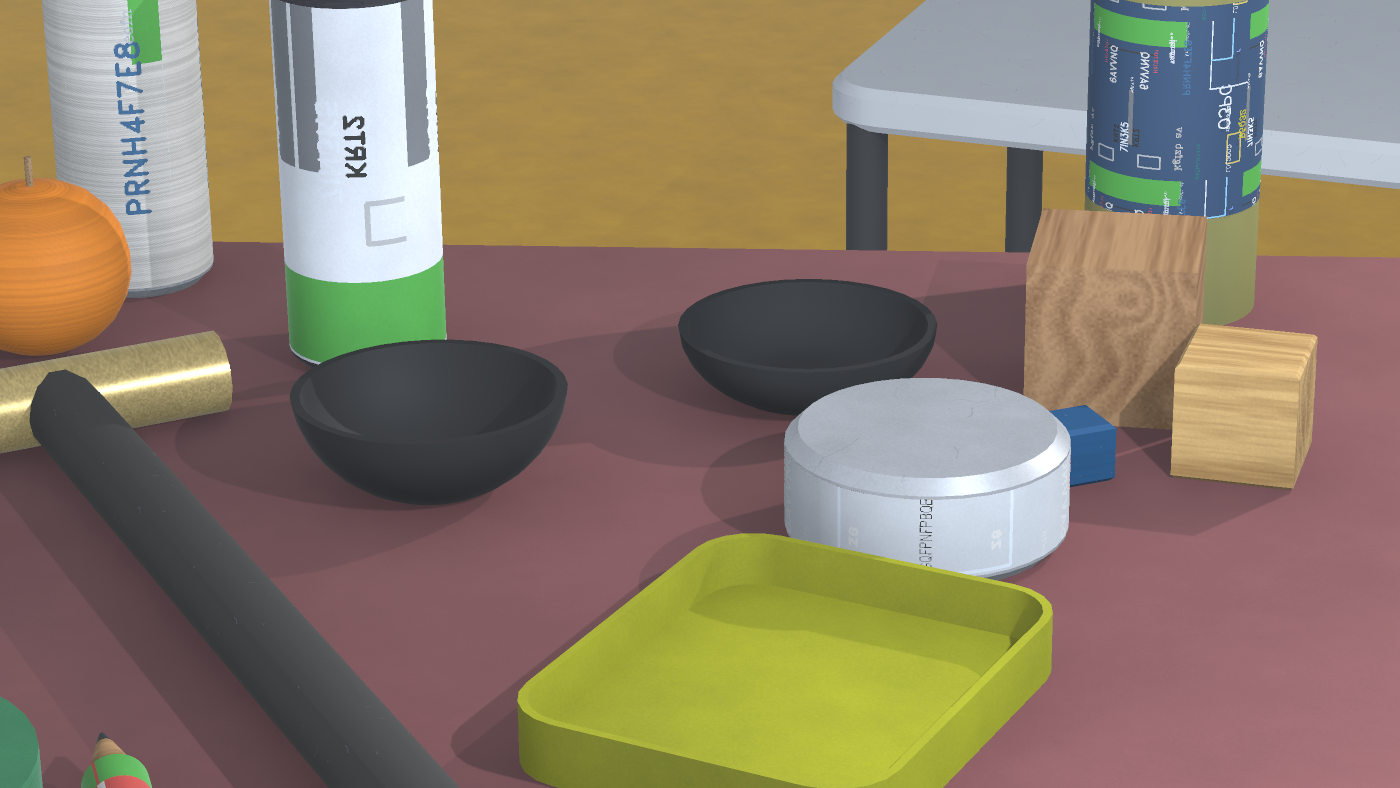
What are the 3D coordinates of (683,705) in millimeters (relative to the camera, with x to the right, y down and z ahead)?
(-4, 84, 968)

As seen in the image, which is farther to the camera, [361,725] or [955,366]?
[955,366]

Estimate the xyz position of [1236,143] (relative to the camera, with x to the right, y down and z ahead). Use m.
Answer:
(0.181, -0.085, 1.210)

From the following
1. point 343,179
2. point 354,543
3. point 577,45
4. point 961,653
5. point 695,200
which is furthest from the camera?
point 577,45

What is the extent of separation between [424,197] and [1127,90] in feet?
0.783

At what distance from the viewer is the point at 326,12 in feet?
3.761

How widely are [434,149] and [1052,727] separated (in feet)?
1.101

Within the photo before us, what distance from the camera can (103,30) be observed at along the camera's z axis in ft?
4.035

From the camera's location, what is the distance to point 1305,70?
239.9 cm

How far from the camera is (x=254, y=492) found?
111.1cm

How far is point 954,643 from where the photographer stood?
1.001 metres

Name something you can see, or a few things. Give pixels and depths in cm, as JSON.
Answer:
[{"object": "cube", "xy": [1112, 311], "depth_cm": 113.7}, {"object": "tray", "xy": [787, 674], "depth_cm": 98.4}]

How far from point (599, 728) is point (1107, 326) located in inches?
10.44

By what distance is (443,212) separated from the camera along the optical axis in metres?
3.546

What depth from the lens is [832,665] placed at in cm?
98.9

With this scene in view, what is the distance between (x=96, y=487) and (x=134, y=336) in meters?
0.170

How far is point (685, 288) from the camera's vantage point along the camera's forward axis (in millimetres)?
1274

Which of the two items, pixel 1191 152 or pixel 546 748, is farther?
pixel 1191 152
